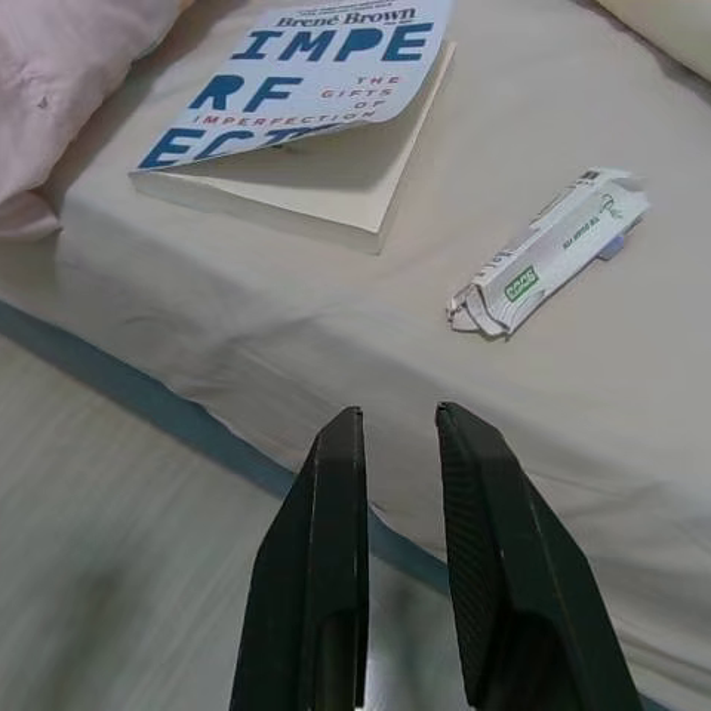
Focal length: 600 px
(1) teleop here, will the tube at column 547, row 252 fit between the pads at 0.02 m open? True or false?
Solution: false
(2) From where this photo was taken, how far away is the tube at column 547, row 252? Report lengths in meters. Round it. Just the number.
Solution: 0.30
